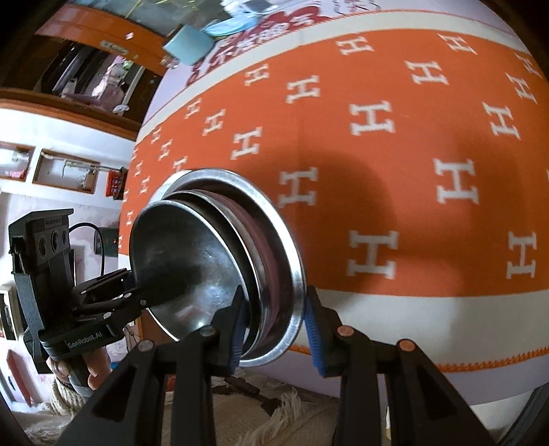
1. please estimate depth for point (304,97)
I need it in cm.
23.2
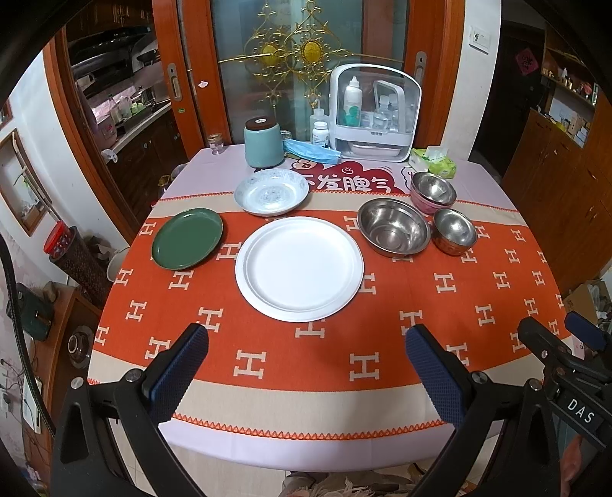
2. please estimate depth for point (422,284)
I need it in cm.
40.4
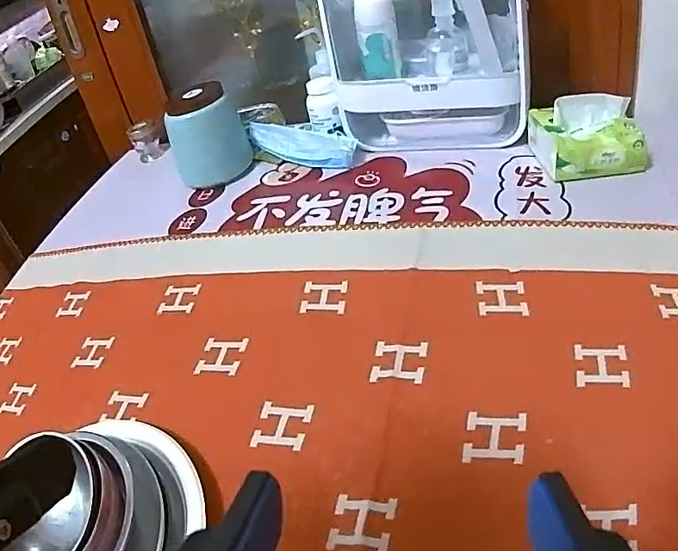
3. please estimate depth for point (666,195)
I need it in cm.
54.6
